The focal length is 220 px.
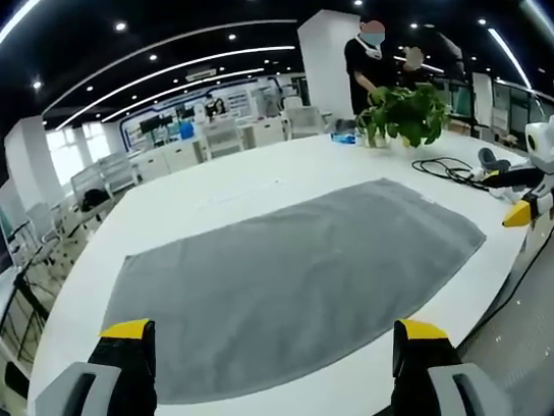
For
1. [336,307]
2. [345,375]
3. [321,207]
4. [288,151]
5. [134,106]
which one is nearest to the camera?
[345,375]

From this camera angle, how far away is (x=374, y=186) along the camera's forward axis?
540 mm

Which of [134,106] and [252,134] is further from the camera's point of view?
[134,106]

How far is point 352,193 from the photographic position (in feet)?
1.703

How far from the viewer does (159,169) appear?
2.610 metres

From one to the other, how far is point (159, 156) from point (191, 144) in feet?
1.606

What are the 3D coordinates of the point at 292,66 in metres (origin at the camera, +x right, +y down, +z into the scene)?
(0.455, -4.574, 5.873)

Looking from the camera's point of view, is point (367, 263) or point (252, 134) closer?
point (367, 263)

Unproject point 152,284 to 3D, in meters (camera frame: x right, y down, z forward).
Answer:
(-0.236, 0.138, 0.336)

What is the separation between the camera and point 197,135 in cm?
297.8

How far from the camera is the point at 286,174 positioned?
2.345 ft

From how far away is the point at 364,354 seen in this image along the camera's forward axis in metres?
0.181

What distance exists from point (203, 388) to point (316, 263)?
0.246 meters

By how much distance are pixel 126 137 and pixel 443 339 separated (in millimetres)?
7516

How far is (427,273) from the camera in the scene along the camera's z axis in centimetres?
25.5

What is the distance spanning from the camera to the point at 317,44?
113.39 inches

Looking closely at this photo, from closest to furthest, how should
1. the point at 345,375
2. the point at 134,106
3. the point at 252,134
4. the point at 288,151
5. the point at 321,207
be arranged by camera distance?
the point at 345,375 < the point at 321,207 < the point at 288,151 < the point at 252,134 < the point at 134,106

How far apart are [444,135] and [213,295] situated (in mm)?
1650

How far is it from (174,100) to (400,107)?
689.2cm

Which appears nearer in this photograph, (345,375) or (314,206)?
(345,375)

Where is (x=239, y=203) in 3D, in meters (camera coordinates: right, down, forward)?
(-0.100, -0.013, 0.576)

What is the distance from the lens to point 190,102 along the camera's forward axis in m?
5.778

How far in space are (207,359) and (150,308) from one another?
15.2 cm
